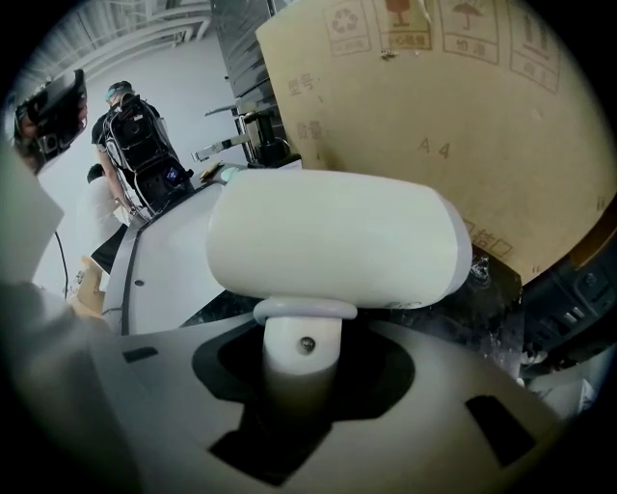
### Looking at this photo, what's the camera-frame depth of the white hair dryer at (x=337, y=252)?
The depth is 5.7 centimeters.

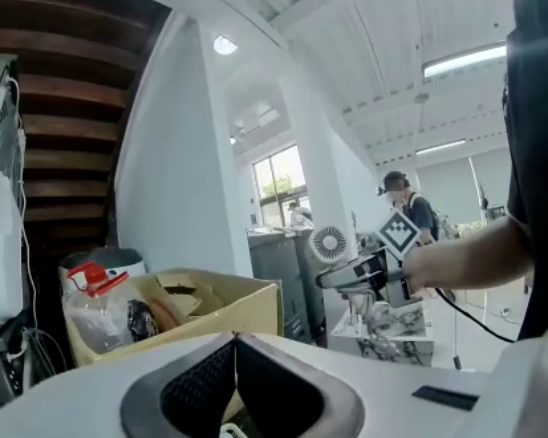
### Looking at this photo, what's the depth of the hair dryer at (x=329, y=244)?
The depth is 35.6 centimeters.

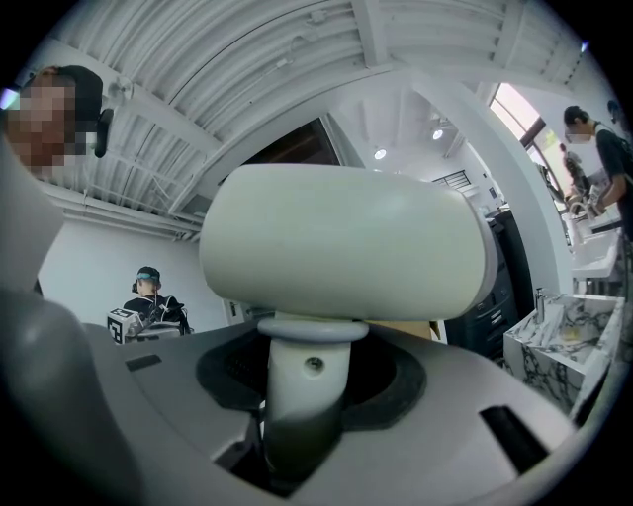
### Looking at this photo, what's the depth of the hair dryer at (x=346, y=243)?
The depth is 5.2 centimeters.

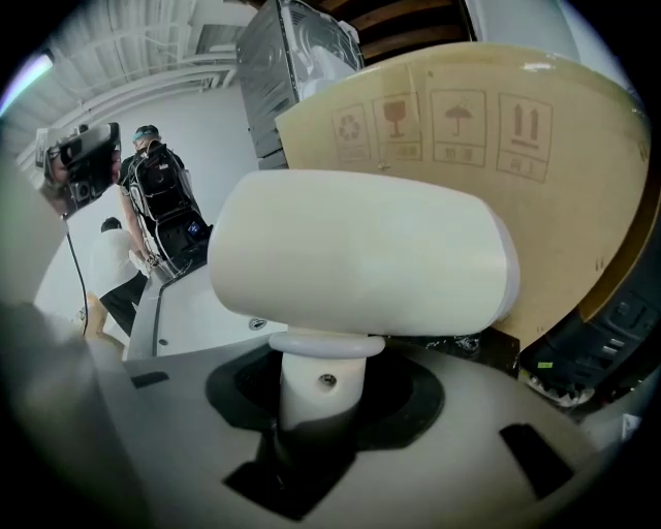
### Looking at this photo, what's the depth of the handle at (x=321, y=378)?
The depth is 6.1 centimeters.

